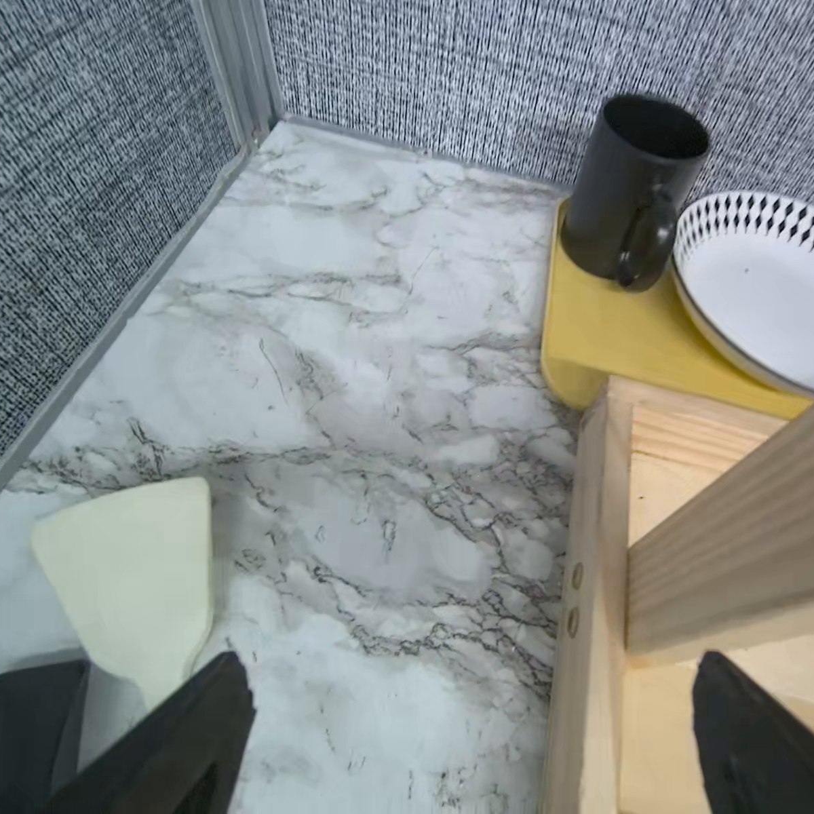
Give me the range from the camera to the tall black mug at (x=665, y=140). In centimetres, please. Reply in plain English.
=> From the lens, the tall black mug at (x=665, y=140) is about 33.4 centimetres away.
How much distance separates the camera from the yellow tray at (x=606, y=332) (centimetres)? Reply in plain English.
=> From the viewpoint of this photo, the yellow tray at (x=606, y=332) is 33.6 centimetres away.
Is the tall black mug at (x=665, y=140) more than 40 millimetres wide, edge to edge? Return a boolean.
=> true
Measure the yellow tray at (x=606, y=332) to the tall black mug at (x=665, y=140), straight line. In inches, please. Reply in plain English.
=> From the yellow tray at (x=606, y=332) to the tall black mug at (x=665, y=140) it is 5.5 inches.
